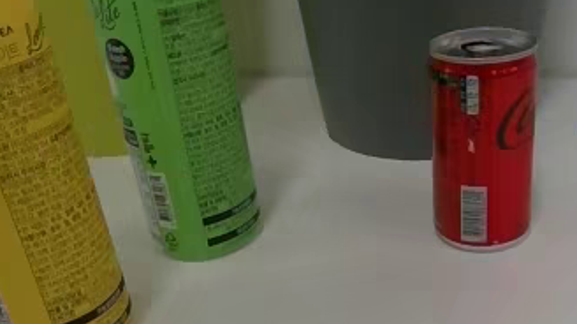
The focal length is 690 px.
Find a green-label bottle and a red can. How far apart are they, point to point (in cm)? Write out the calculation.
Green-label bottle: at (162, 36), depth ≈ 32.1 cm
Red can: at (484, 95), depth ≈ 32.0 cm
Offset across the image ≈ 15.2 cm
Depth offset = 32.1 − 32.0 = 0.1 cm
Straight-line distance = √(offset across the image² + depth offset²) = √(15.2² + 0.1²) = 15.2 cm
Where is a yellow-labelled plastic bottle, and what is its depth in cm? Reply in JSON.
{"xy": [6, 169], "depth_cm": 26.1}
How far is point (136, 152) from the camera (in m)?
0.356
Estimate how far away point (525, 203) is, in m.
0.360
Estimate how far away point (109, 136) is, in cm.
51.4
